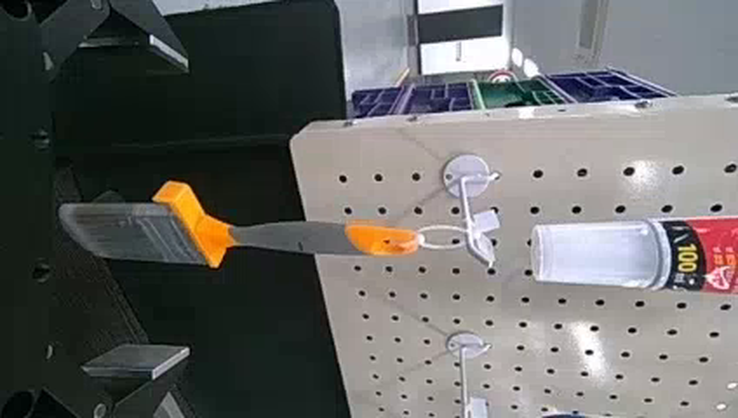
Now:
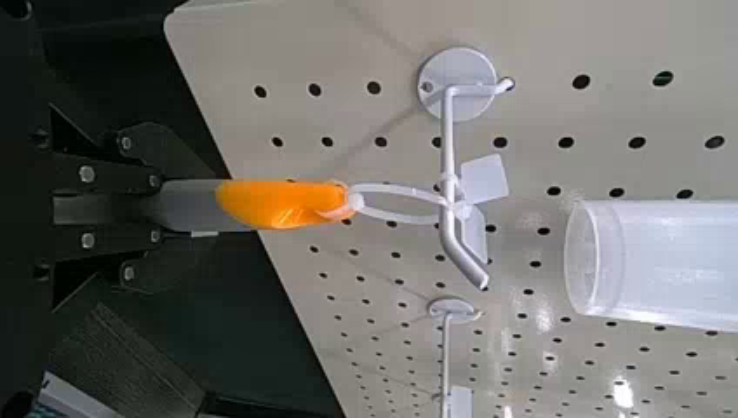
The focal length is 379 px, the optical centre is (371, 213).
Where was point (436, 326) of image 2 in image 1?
[453, 362]
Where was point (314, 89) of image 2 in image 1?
[377, 177]
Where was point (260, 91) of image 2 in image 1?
[342, 178]
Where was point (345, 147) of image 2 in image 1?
[394, 214]
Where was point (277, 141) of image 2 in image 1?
[348, 210]
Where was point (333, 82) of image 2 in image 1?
[390, 173]
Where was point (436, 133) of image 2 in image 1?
[454, 204]
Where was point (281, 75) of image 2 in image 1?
[358, 169]
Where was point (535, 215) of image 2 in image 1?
[520, 259]
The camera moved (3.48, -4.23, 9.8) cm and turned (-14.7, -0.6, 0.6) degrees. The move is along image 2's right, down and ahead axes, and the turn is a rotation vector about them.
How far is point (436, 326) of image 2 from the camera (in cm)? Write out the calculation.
Match in image 1: (453, 362)
Lens distortion: small
Without the rotation = (453, 362) rotated by (14.7, 0.6, -0.6) degrees = (453, 257)
Parallax in y = 257 - 326 = -69 px
Pixels from centre = 257 - 213 = 44 px
Depth = (focal length * move down - pixels from centre * move ahead) / parallax = (379 * (-4.23) - 44 * 9.8) / (-69) = (-1603.17 - 431.2) / (-69) = -2034.37 / (-69) = 29.5 cm
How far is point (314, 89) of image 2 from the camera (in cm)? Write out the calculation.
Match in image 1: (377, 177)
Lens distortion: small
Without the rotation = (377, 177) rotated by (14.7, 0.6, -0.6) degrees = (381, 74)
Parallax in x = 381 - 314 = 67 px
Pixels from centre = 381 - 371 = 10 px
Depth = (focal length * move right - pixels from centre * move ahead) / parallax = (379 * 3.48 - 10 * 9.8) / 67 = (1318.92 - 98) / 67 = 1220.92 / 67 = 18.2 cm
